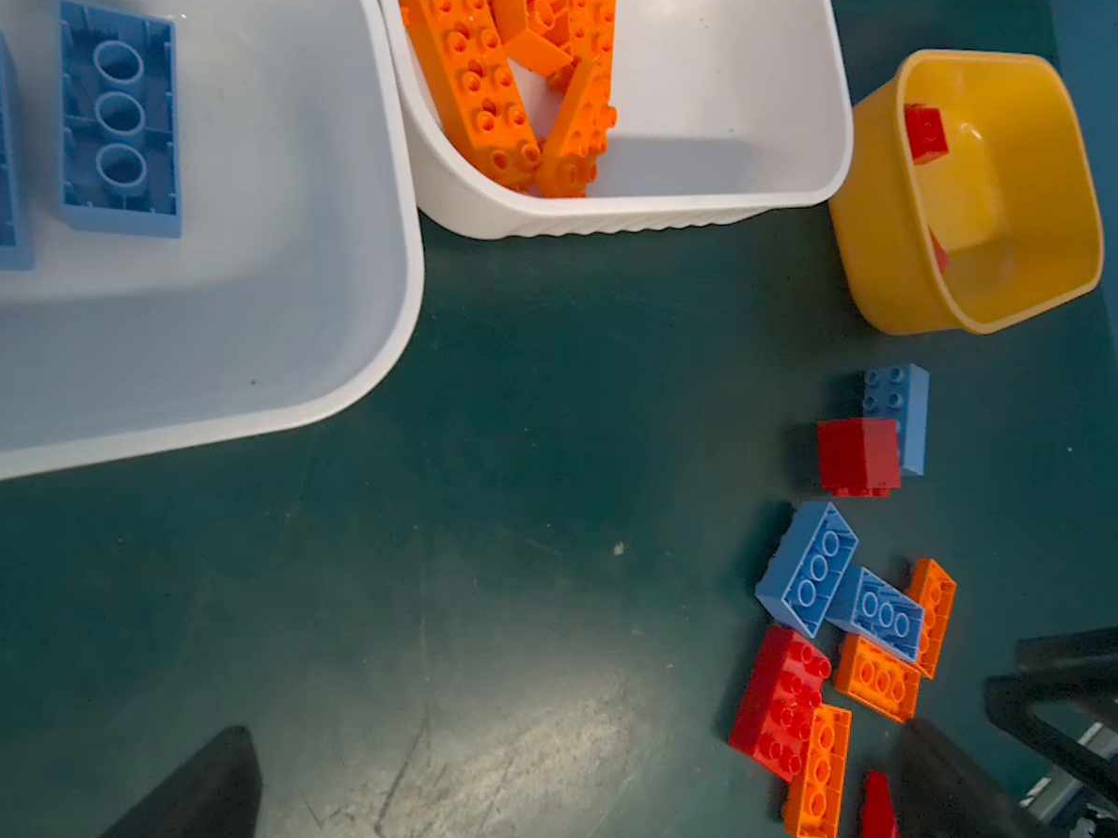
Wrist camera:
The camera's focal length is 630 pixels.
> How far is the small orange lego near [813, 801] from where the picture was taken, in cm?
That's 33.9 centimetres.
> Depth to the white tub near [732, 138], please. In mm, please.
I'd say 369 millimetres.
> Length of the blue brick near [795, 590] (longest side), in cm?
Around 6.7 centimetres long.
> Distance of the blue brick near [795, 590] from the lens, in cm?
33.3 centimetres from the camera.
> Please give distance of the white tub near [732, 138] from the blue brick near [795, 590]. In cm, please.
23.9 centimetres
